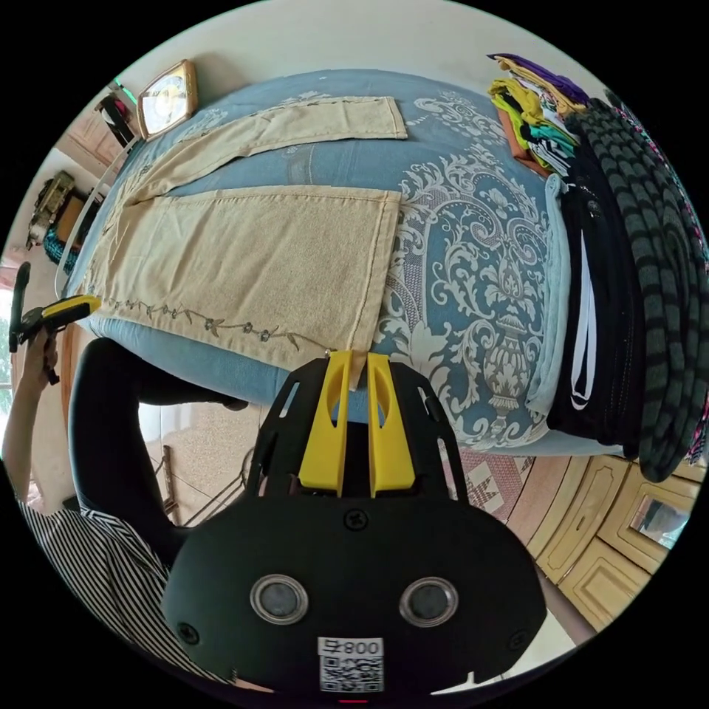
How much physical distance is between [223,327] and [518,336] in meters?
0.361

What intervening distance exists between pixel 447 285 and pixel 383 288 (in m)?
0.074

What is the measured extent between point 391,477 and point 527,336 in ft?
0.854

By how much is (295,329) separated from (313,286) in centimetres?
5.1

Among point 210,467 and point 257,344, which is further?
point 210,467

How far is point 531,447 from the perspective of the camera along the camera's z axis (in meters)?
0.216

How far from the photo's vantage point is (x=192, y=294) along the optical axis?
22.3 centimetres

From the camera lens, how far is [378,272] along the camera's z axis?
213 mm

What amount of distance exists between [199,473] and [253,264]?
3.982ft

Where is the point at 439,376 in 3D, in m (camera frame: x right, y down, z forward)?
(0.084, 0.015, 0.206)

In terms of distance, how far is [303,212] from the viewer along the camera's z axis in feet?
0.731

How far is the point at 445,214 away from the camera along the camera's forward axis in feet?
0.720

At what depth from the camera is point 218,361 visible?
225 mm

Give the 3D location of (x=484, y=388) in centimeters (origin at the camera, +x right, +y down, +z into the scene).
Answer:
(14.1, 2.9, 20.5)

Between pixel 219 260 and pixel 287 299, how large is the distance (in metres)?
0.129

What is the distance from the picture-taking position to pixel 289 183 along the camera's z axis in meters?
0.231

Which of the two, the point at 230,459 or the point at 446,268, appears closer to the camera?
the point at 446,268

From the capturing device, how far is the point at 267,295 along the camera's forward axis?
0.218 metres

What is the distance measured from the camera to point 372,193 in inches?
8.59

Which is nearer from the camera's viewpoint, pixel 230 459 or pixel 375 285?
pixel 375 285

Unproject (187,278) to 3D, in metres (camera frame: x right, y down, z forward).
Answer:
(-0.248, -0.120, 0.225)
